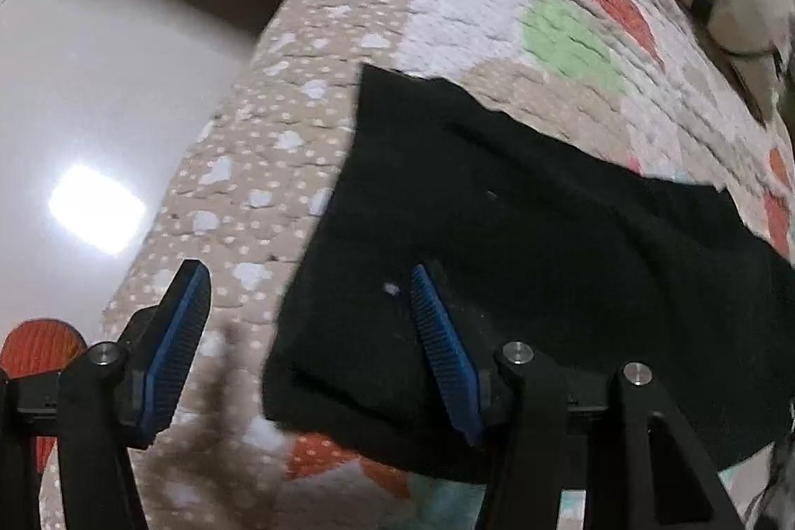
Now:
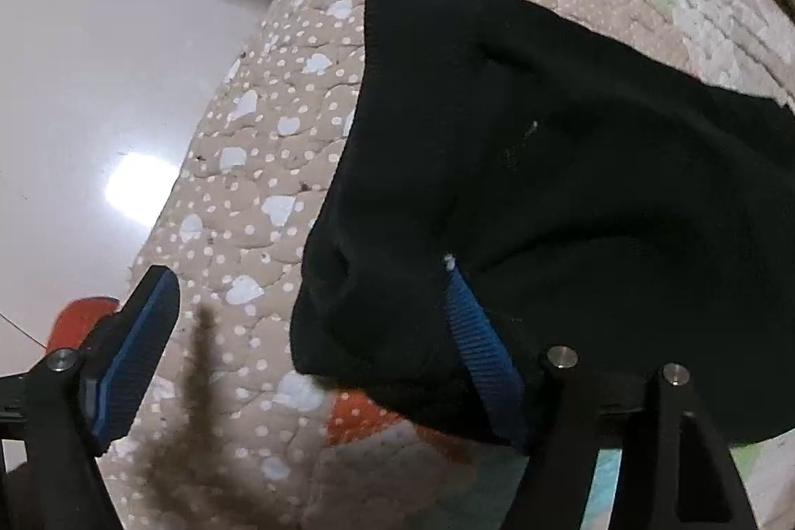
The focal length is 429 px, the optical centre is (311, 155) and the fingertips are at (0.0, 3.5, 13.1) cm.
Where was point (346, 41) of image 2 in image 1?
[318, 122]
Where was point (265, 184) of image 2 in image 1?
[236, 251]
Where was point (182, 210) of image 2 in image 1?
[156, 263]
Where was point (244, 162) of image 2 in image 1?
[217, 227]
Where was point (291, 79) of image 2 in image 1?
[264, 152]
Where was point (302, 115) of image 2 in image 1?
[272, 190]
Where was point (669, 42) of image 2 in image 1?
[614, 130]
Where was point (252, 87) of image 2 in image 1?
[226, 153]
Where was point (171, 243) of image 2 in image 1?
[145, 293]
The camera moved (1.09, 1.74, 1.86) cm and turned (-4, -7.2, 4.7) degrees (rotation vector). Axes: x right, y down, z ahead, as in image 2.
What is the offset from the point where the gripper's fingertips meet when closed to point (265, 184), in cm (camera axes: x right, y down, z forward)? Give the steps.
Match in image 1: (236, 251)
Lens distortion: small
Corrected for the turn = (236, 251) rotated by (4, 7.2, -4.7) degrees = (298, 222)
Disparity in y = 222 - 184 = 38 px
Pixels from centre = 222 - 155 = 67 px
Depth = (focal length × move down - pixels from centre × move ahead) / disparity = (429 × 1.74 - 67 × 1.86) / 38 = (746.46 - 124.62) / 38 = 621.84 / 38 = 16.4 cm
Right of the camera = (x - centre x) × depth / focal length = (265 - 311) × 16.4 / 429 = -1.8 cm
Down from the camera = (y - centre y) × depth / focal length = (184 - 155) × 16.4 / 429 = 1.1 cm
Offset = (right, down, depth) - fingertips = (-1.8, 1.1, 16.4) - (0.0, 3.5, 13.1) = (-1.8, -2.4, 3.3) cm
Would the fingertips close on that exact spot? no
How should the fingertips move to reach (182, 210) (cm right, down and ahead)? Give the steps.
Match in image 1: (156, 263)
Lens distortion: too large to triangulate
Depth ≈ 17.1 cm
Right of the camera ≈ -5.3 cm
Down from the camera ≈ 2.3 cm
Offset = (right, down, depth) - fingertips = (-5.3, 2.3, 17.1) - (0.0, 3.5, 13.1) = (-5.3, -1.2, 4.0) cm
Would the fingertips close on that exact spot? no
